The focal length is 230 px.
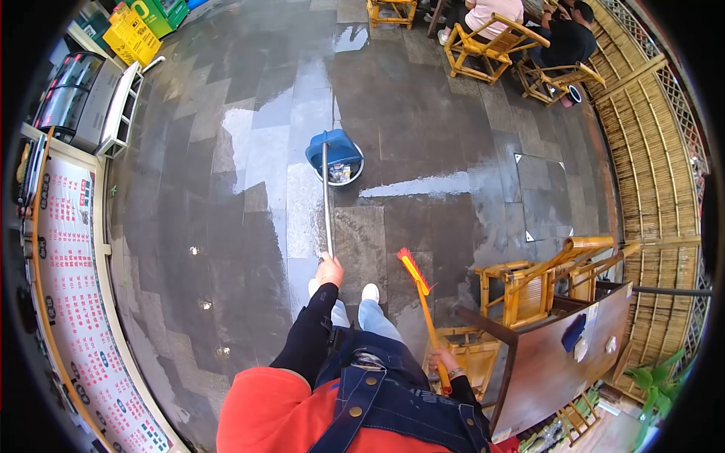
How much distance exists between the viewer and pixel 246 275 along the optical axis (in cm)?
131.3

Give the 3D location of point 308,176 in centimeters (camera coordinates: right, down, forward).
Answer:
(-35.8, -32.0, 140.1)

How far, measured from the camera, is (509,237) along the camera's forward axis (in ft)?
4.84

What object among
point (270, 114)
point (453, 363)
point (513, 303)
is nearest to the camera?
point (453, 363)

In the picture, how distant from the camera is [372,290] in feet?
4.39

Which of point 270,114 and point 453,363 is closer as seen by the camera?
point 453,363

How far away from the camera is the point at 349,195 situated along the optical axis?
4.749ft

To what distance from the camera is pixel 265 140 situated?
4.596 ft

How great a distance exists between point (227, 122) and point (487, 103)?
206.6 cm

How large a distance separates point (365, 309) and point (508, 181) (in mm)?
1373

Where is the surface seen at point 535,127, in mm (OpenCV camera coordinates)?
(1582, -927, 1590)

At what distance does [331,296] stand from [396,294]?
875mm

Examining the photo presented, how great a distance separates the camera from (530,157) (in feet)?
5.05

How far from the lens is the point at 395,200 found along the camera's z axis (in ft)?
4.71

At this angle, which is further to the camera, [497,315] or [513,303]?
[497,315]

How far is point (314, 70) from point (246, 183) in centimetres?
101.4

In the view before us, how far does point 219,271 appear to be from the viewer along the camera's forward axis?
4.237ft

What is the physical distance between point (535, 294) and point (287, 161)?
1.79 metres

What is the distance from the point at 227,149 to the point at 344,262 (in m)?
1.15

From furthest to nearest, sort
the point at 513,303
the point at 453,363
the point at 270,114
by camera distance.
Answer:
the point at 270,114 → the point at 513,303 → the point at 453,363

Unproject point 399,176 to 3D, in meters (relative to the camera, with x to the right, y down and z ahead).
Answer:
(0.216, -0.324, 1.457)

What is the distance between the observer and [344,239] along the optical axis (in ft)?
4.54

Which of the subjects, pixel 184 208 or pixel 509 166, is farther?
pixel 509 166
